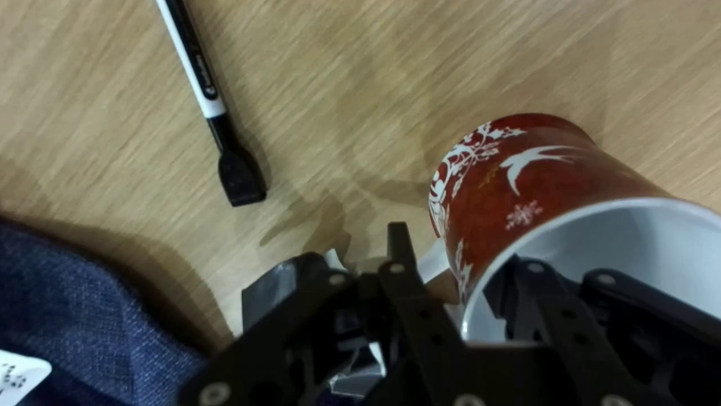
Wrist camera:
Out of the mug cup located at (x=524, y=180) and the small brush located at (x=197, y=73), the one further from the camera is the small brush.
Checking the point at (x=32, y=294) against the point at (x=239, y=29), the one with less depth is the point at (x=239, y=29).
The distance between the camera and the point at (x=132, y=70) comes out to 18.8 centimetres.
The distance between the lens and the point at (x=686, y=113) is 19.8 centimetres.
